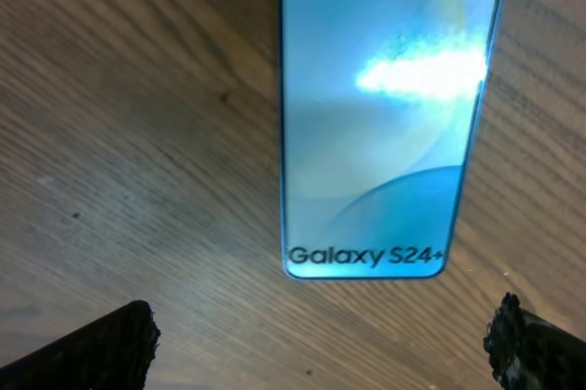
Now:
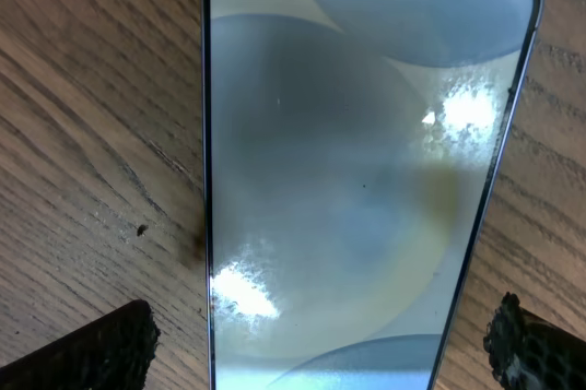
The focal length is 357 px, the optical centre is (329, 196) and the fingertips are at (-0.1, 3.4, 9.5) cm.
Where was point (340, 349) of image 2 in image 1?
[382, 185]
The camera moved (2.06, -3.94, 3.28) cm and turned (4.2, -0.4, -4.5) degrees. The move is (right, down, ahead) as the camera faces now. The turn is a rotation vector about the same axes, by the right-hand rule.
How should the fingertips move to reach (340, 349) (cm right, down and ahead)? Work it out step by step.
In image 1: (382, 185)
Lens distortion: small
With the camera's turn undone = (382, 185) rotated by (-4.2, 0.4, 4.5) degrees = (384, 215)
Parallax in y = 215 - 349 = -134 px
Pixels from centre = 215 - 196 = 19 px
Depth = (focal length · move down - pixels from centre · move ahead) / parallax = (357 · (-3.94) - 19 · 3.28) / (-134) = (-1406.58 - 62.32) / (-134) = -1468.9 / (-134) = 11.0 cm
Right of the camera = (x - centre x) · depth / focal length = (340 - 329) · 11.0 / 357 = 0.3 cm
Down from the camera = (y - centre y) · depth / focal length = (349 - 196) · 11.0 / 357 = 4.7 cm
Offset = (right, down, depth) - fingertips = (0.3, 4.7, 11.0) - (-0.1, 3.4, 9.5) = (0.4, 1.3, 1.5) cm
Between the fingers? no
